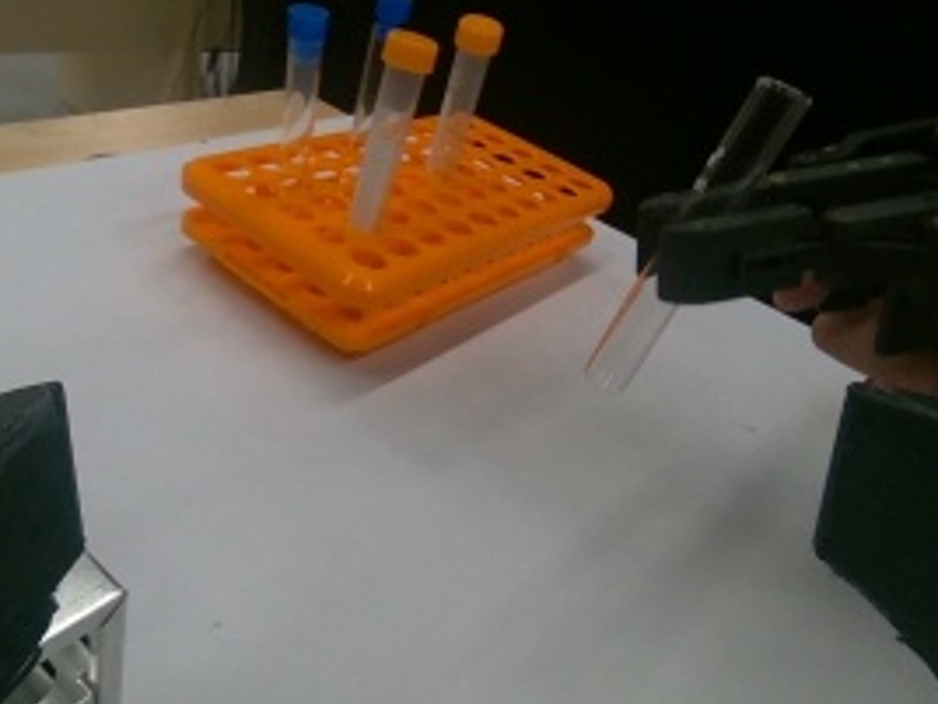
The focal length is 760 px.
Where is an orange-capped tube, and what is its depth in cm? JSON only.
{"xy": [411, 54], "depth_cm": 30.0}
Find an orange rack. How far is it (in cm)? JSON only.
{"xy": [488, 222], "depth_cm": 39.2}
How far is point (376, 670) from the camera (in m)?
0.23
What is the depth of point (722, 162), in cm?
21.3
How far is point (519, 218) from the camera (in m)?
0.40
